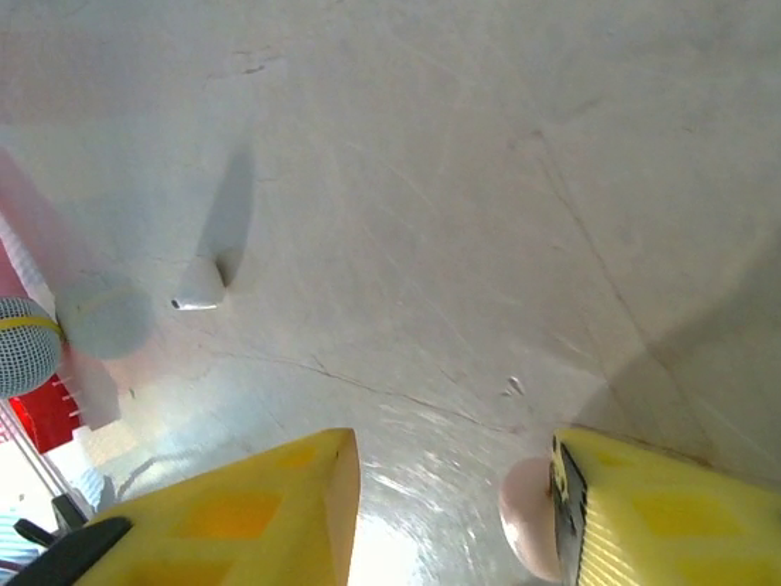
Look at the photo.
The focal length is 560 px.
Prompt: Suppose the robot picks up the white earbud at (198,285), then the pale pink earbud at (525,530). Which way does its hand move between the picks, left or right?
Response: Right.

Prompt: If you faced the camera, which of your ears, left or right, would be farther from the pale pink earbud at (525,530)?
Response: Right.

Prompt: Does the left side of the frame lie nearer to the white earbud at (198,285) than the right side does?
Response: Yes.

